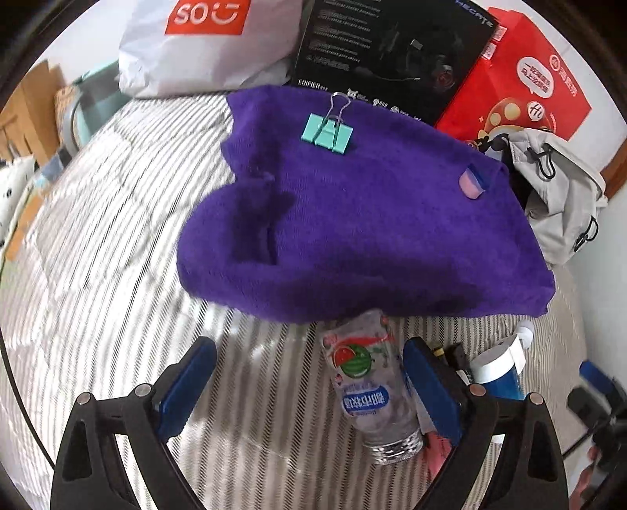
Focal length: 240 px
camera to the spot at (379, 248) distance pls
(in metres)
approx. 0.163 metres
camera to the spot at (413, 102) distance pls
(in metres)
approx. 0.241 metres
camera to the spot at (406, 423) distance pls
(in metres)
approx. 0.091 metres
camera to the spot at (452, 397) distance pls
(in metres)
approx. 0.062 metres
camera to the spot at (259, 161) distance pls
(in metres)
approx. 0.138 metres
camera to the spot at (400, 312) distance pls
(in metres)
approx. 0.132 metres
